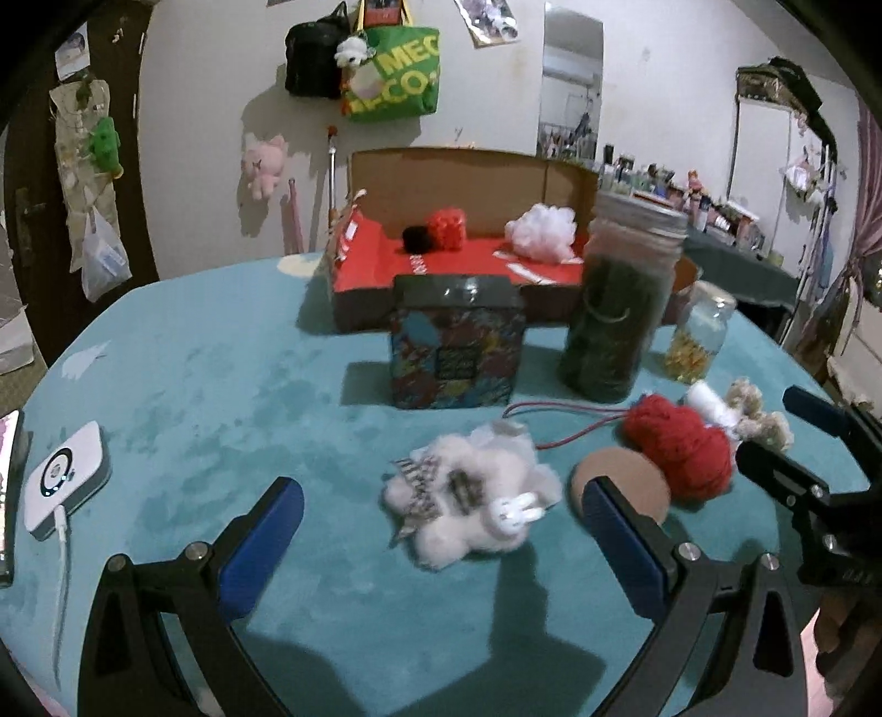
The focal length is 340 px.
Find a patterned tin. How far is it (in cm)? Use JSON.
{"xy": [457, 347], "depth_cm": 16.8}
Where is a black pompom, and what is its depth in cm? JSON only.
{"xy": [417, 237], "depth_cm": 38.7}
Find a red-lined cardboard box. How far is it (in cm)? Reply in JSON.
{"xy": [479, 265], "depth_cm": 37.6}
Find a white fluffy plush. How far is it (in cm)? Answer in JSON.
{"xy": [469, 502], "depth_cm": 12.7}
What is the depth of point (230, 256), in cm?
119.9
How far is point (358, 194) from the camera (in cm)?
37.5
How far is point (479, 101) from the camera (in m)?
0.97
